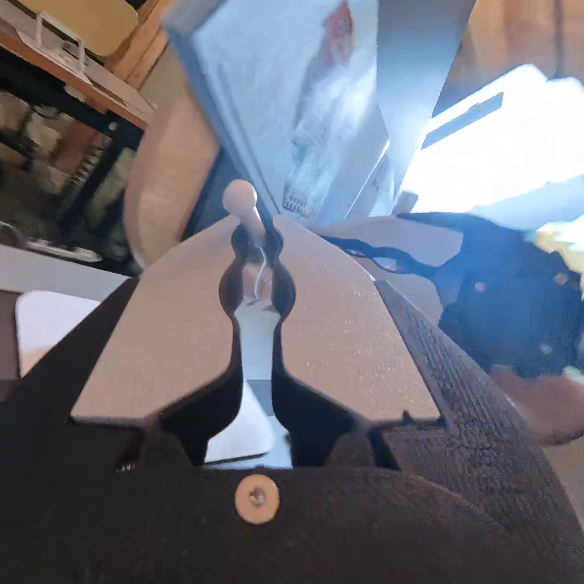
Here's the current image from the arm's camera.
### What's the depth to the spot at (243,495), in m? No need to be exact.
0.05 metres.

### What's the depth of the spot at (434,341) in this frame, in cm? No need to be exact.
8 centimetres.

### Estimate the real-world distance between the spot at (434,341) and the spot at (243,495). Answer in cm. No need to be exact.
5 centimetres.

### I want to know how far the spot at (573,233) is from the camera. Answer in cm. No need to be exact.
497 centimetres.

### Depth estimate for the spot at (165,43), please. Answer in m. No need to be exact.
2.03 metres.

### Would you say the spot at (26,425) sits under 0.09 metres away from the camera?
Yes.

